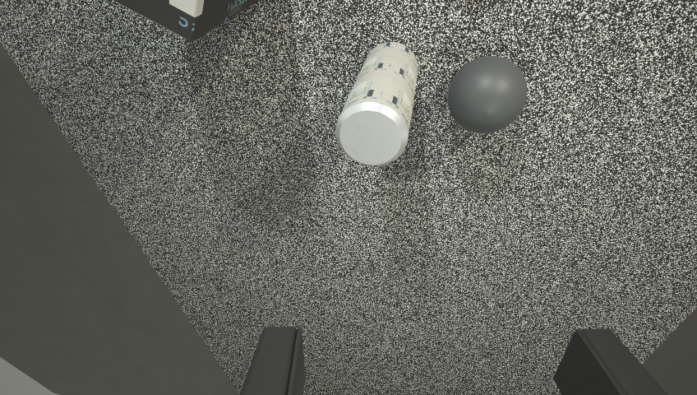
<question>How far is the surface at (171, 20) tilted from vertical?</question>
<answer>90 deg</answer>
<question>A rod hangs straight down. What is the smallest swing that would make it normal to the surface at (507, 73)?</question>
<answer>62 deg</answer>
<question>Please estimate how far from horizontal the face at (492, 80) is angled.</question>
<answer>48 deg</answer>
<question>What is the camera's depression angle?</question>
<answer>47 deg</answer>
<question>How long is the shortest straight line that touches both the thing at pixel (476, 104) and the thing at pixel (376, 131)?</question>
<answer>3 cm</answer>
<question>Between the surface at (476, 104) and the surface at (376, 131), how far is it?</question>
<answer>10 cm</answer>
